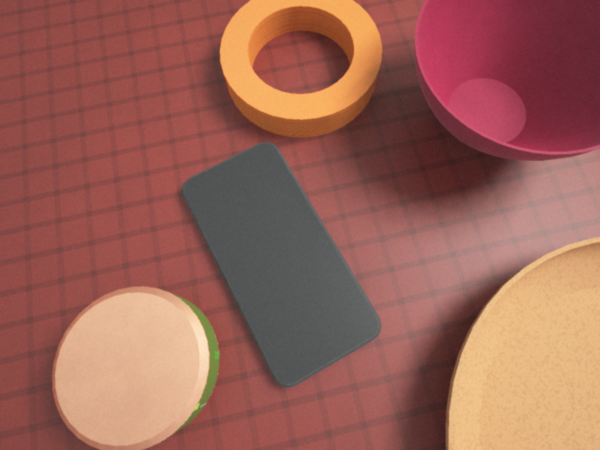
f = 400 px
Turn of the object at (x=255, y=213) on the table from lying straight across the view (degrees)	61
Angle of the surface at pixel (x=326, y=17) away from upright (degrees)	0
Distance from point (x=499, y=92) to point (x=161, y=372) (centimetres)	29
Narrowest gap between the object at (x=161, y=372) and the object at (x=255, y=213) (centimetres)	2
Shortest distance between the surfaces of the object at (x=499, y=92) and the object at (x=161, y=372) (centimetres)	18
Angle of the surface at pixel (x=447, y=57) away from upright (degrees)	38
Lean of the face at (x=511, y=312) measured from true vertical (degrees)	59
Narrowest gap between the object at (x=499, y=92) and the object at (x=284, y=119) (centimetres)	3
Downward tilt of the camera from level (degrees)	73
